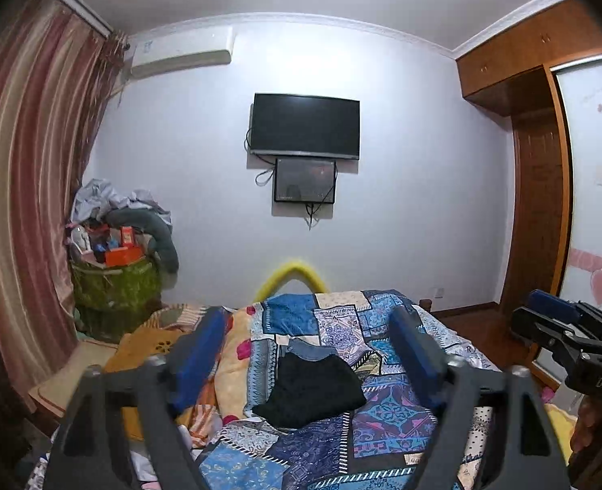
need distance the black pants at column 313, row 389 to the television at column 305, row 126
(Unit: m) Digits only. 1.50
Where along the depth axis is the television at column 305, row 126, counting from the camera in m? Digits only. 1.51
Estimate the camera's range to the black pants at column 313, row 389. (Unit: m) Digits only. 0.54
